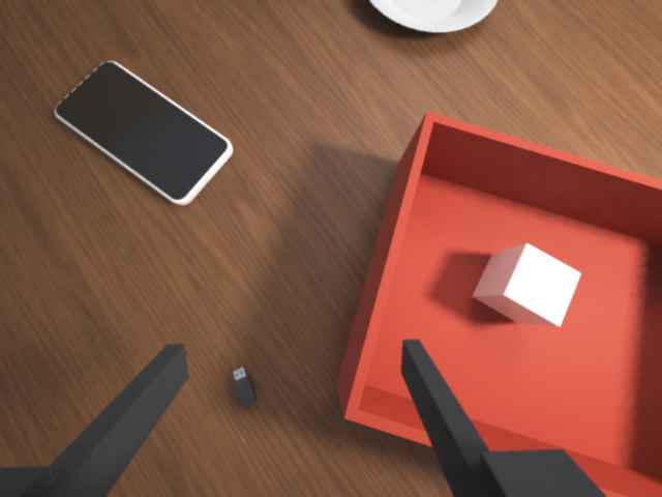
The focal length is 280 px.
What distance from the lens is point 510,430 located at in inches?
8.30

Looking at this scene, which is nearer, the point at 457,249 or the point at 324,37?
the point at 457,249

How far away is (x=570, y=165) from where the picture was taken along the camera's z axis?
18.7cm

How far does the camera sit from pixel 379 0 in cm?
27.1

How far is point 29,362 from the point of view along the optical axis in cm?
21.0

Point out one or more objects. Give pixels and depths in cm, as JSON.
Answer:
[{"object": "plug", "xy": [244, 387], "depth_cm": 20.5}, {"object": "bin", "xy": [499, 357], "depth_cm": 22.1}, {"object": "block", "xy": [528, 286], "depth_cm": 19.1}, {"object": "phone", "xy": [145, 132], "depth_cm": 24.1}]

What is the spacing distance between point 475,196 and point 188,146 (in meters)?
0.251

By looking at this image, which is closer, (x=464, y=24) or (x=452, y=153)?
(x=452, y=153)

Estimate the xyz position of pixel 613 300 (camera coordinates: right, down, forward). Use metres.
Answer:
(0.234, 0.043, 0.234)

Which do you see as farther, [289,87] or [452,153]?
[289,87]

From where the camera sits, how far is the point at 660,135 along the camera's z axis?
271mm

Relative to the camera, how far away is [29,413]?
0.666 feet

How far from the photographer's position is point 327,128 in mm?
258

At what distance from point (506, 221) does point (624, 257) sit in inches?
4.11

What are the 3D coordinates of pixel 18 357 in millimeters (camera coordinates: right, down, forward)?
(-233, 81, 210)

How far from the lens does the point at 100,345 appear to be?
214mm

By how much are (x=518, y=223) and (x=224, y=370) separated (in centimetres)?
27.0

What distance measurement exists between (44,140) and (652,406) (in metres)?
0.542
